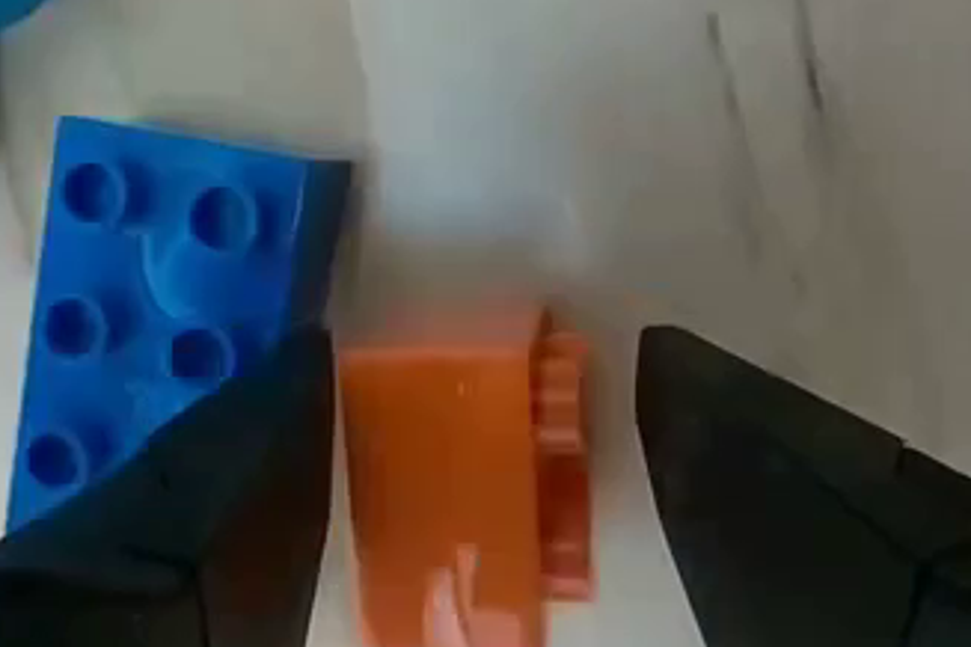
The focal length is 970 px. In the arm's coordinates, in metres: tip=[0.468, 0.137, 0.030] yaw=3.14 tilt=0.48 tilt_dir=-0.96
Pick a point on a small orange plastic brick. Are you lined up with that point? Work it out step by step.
Small orange plastic brick: at (467, 446)
Where the gripper would land: (483, 374)
Offset right in the image ≈ 0.001 m
Offset up in the image ≈ -0.006 m
Image right, in the arm's axes = (cos(yaw), sin(yaw)) = (cos(3.14), sin(3.14)) = (-1.000, 0.002)
Image up, in the arm's axes = (-sin(yaw), cos(yaw)) = (-0.002, -1.000)
Move = offset right × image right + offset up × image up = 0.001 × (-1.000, 0.002) + (-0.006) × (-0.002, -1.000) = (-0.001, 0.006) m
Target = tip + move = (0.468, 0.137) + (-0.001, 0.006) = (0.467, 0.143) m
Distance to move = √((-0.001)² + 0.006²) = 0.006 m
Lined up (within 0.02 m)? 0.006 < 0.02, so yes
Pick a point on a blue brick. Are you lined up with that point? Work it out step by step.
Blue brick: at (191, 227)
Where the gripper would land: (483, 374)
Offset right in the image ≈ -0.032 m
Offset up in the image ≈ 0.017 m
Image right, in the arm's axes = (cos(yaw), sin(yaw)) = (cos(3.14), sin(3.14)) = (-1.000, 0.002)
Image up, in the arm's axes = (-sin(yaw), cos(yaw)) = (-0.002, -1.000)
Move = offset right × image right + offset up × image up = -0.032 × (-1.000, 0.002) + 0.017 × (-0.002, -1.000) = (0.032, -0.017) m
Target = tip + move = (0.468, 0.137) + (0.032, -0.017) = (0.500, 0.120) m
Distance to move = √(0.032² + (-0.017)²) = 0.036 m
Lined up (within 0.02 m)? 0.036 ≥ 0.02, so no
